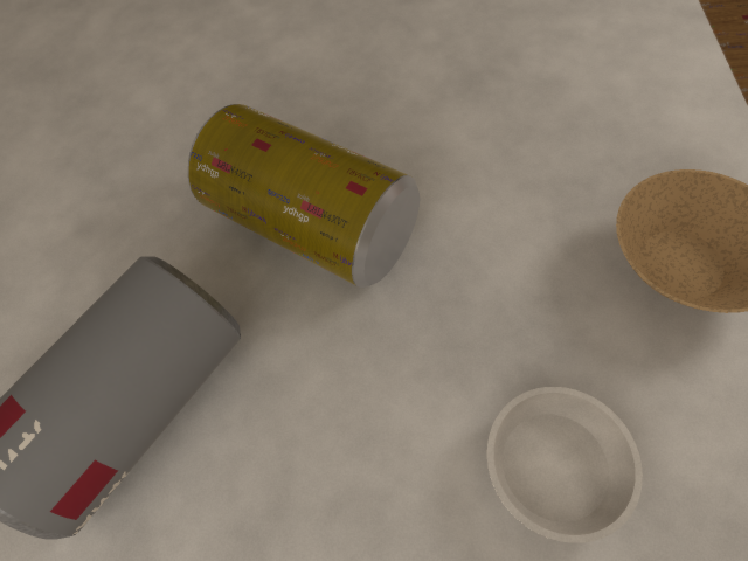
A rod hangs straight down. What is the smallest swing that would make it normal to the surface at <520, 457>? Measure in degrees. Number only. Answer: 0
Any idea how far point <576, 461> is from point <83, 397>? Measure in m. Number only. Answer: 0.226
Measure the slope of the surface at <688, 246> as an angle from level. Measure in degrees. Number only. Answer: 0
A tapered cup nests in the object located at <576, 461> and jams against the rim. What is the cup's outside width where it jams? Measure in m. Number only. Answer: 0.062
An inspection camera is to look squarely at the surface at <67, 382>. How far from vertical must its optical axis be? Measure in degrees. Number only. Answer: 8
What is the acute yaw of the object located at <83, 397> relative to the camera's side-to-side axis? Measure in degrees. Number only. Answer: 55
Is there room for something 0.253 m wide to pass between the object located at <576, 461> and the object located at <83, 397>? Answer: no
